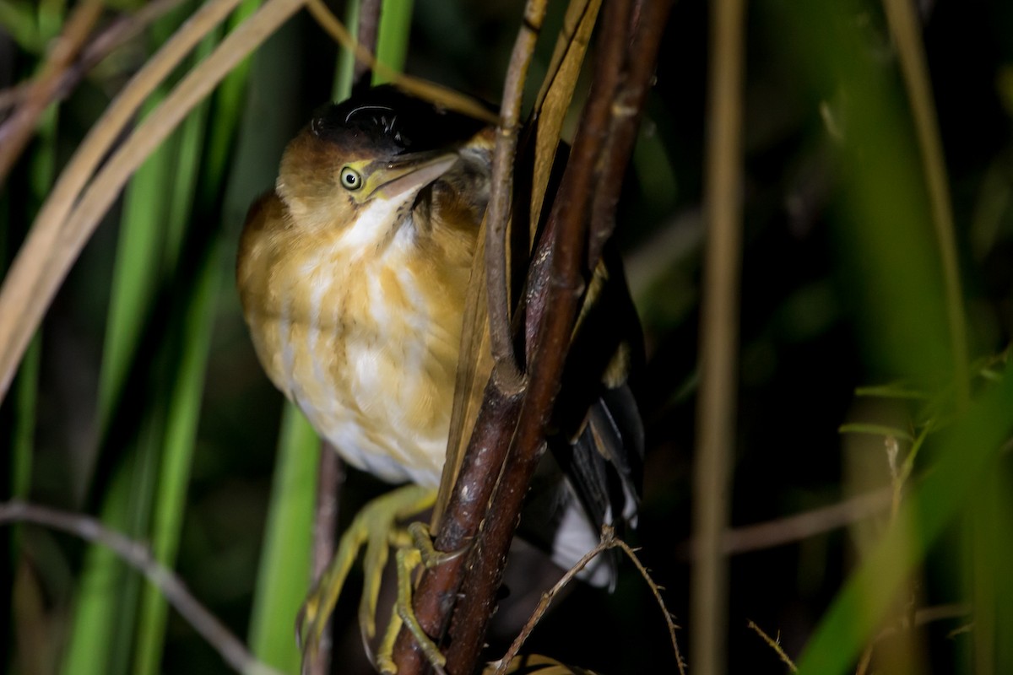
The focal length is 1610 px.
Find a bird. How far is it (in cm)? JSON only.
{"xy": [406, 304], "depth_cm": 58.3}
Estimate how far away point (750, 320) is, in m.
0.757
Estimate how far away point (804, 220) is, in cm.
74.6
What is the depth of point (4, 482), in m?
0.560
